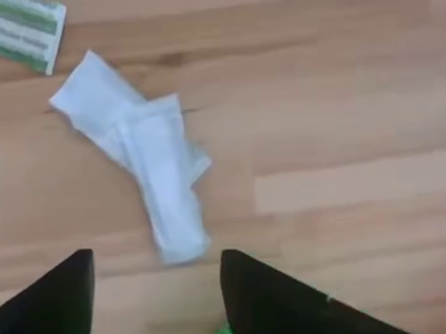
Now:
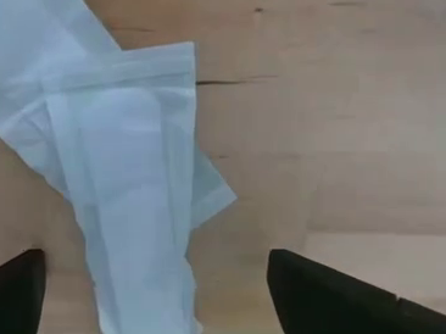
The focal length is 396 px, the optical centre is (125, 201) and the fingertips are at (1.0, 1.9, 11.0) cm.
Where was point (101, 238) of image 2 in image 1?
[151, 186]
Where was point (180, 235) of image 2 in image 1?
[188, 181]
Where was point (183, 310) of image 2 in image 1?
[196, 221]
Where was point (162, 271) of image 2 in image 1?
[182, 199]
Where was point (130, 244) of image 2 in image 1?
[164, 183]
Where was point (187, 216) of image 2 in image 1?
[190, 173]
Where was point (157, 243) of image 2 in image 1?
[176, 181]
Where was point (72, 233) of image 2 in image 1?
[135, 189]
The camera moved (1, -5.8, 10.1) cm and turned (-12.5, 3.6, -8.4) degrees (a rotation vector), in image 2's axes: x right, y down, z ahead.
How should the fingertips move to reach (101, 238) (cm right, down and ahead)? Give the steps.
Match in image 1: (151, 186)
Lens distortion: small
Without the rotation = (151, 186) rotated by (12.5, -3.6, 8.4) degrees = (135, 100)
Parallax in y = 100 - 238 = -138 px
Pixels from centre = 100 - 201 = -101 px
Depth = (focal length * move down - pixels from centre * move ahead) / parallax = (396 * (-5.8) - (-101) * 10.1) / (-138) = (-2296.8 - (-1020.1)) / (-138) = -1276.7 / (-138) = 9.3 cm
Right of the camera = (x - centre x) * depth / focal length = (101 - 125) * 9.3 / 396 = -0.6 cm
Down from the camera = (y - centre y) * depth / focal length = (238 - 201) * 9.3 / 396 = 0.9 cm
Offset = (right, down, depth) - fingertips = (-0.6, 0.9, 9.3) - (1.0, 1.9, 11.0) = (-1.6, -1.0, -1.7) cm
Between the fingers? maybe
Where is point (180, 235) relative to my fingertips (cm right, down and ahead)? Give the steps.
Match in image 1: (188, 181)
Lens distortion: small
Without the rotation = (188, 181) rotated by (12.5, -3.6, 8.4) degrees = (173, 101)
Parallax in y = 101 - 235 = -134 px
Pixels from centre = 101 - 201 = -100 px
Depth = (focal length * move down - pixels from centre * move ahead) / parallax = (396 * (-5.8) - (-100) * 10.1) / (-134) = (-2296.8 - (-1010)) / (-134) = -1286.8 / (-134) = 9.6 cm
Right of the camera = (x - centre x) * depth / focal length = (180 - 125) * 9.6 / 396 = 1.3 cm
Down from the camera = (y - centre y) * depth / focal length = (235 - 201) * 9.6 / 396 = 0.8 cm
Offset = (right, down, depth) - fingertips = (1.3, 0.8, 9.6) - (1.0, 1.9, 11.0) = (0.3, -1.1, -1.4) cm
Between the fingers? maybe
